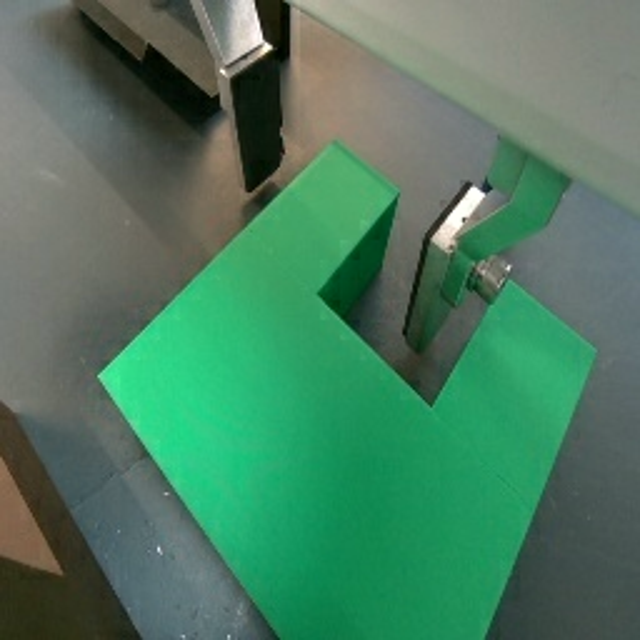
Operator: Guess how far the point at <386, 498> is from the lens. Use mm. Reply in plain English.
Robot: I'd estimate 93 mm.
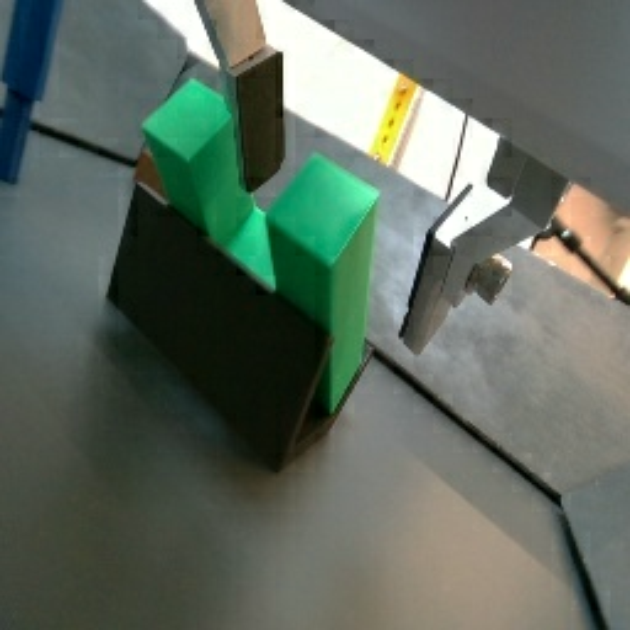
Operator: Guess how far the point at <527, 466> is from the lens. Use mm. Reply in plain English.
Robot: I'd estimate 327 mm.
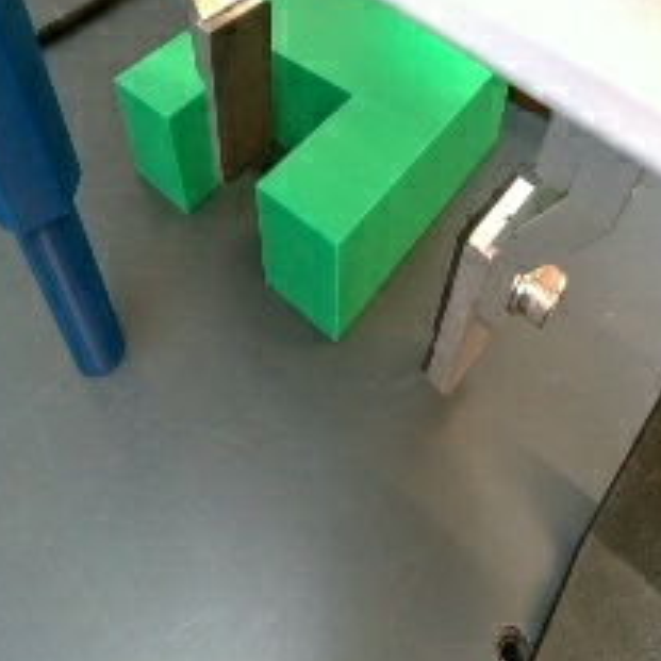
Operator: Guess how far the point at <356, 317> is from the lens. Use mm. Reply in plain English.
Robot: I'd estimate 155 mm.
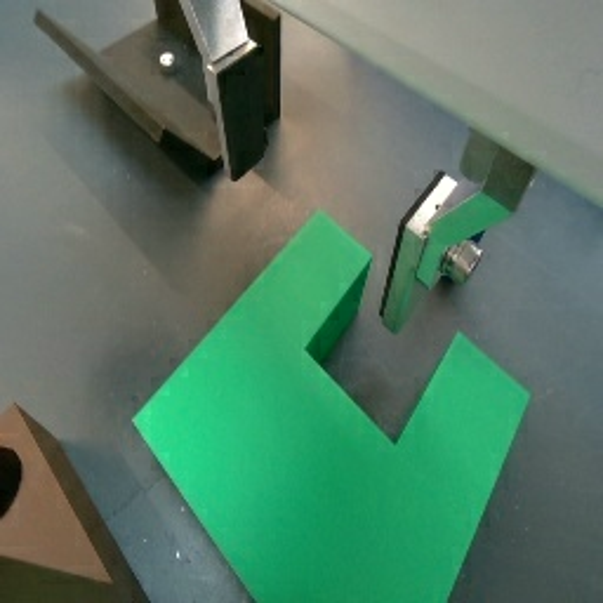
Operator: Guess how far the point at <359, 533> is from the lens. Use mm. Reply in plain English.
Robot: I'd estimate 111 mm.
